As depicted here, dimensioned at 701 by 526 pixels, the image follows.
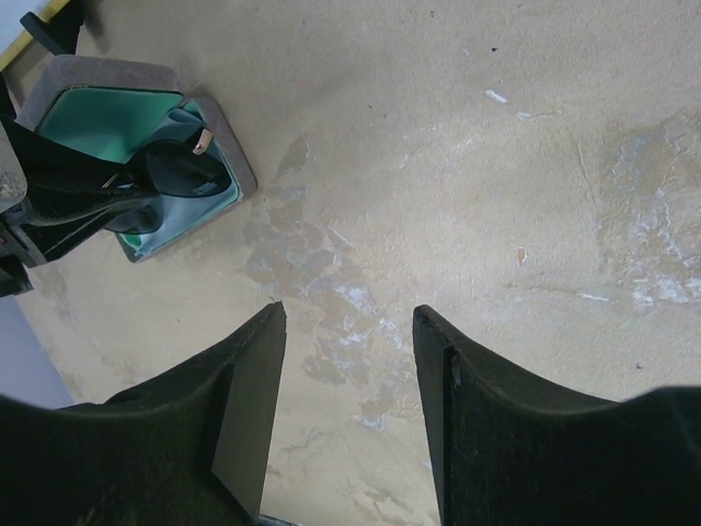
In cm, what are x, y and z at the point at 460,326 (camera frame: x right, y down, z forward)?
(5.7, 3.1, 23.7)

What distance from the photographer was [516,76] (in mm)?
175

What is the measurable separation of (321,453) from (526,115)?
29.5 cm

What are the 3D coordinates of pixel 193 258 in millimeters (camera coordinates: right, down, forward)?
(-129, -9, 339)

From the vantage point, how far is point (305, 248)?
273mm

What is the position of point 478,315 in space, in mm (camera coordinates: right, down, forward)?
(64, 24, 228)

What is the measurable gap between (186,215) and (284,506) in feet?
1.00

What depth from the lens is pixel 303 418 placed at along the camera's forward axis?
347 millimetres

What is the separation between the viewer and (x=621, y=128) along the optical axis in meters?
0.16

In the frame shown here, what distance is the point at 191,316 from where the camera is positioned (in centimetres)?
37.2

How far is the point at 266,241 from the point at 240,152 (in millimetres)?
59

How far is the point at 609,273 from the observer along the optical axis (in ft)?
0.61

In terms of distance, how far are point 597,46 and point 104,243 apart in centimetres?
41.3

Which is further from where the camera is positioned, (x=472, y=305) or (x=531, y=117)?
(x=472, y=305)

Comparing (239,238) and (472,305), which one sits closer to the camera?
(472,305)

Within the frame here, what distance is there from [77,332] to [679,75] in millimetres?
606

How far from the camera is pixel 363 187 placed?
0.23m

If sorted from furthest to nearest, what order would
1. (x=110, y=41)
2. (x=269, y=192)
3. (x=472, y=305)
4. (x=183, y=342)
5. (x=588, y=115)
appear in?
(x=183, y=342), (x=110, y=41), (x=269, y=192), (x=472, y=305), (x=588, y=115)

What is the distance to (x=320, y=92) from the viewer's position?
224 mm

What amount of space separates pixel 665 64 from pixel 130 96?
24.6 centimetres

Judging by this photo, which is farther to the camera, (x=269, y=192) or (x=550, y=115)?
(x=269, y=192)

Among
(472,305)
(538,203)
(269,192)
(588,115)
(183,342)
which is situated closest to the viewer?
(588,115)

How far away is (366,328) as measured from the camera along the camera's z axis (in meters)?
0.27
